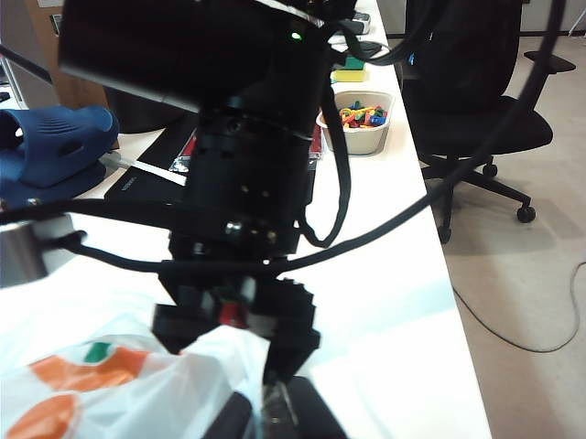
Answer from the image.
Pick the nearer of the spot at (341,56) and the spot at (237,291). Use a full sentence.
Looking at the spot at (341,56) and the spot at (237,291), the camera sits closer to the spot at (237,291).
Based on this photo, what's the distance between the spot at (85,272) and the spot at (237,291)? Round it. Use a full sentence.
distance from the spot at (85,272) to the spot at (237,291) is roughly 37 centimetres
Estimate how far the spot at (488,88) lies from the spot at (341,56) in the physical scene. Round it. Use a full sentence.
distance from the spot at (341,56) to the spot at (488,88) is roughly 140 centimetres
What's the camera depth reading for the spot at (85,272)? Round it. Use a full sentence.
From the lens, the spot at (85,272) is about 45 centimetres away.
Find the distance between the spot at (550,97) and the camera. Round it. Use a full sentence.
Looking through the camera, the spot at (550,97) is about 311 centimetres away.
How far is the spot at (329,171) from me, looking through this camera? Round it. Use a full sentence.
Measured from the camera, the spot at (329,171) is 62 centimetres away.
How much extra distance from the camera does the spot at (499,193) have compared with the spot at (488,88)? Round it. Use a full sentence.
The spot at (499,193) sits deeper in the scene than the spot at (488,88), by 49 centimetres.
